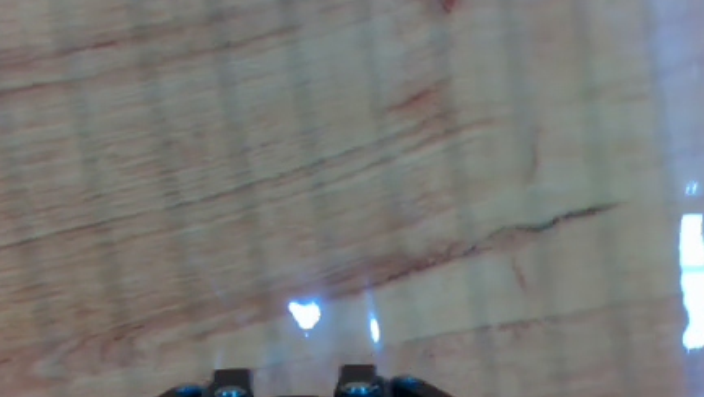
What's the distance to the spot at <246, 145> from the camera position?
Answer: 405 mm
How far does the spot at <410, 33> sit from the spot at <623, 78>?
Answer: 127 mm
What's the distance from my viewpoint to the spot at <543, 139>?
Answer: 432 mm
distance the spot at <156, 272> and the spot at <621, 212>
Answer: 271 mm
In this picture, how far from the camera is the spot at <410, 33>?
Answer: 414 mm
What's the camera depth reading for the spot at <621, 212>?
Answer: 444 mm
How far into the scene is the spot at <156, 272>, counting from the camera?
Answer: 405 mm
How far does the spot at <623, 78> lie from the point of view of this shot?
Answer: 436 mm
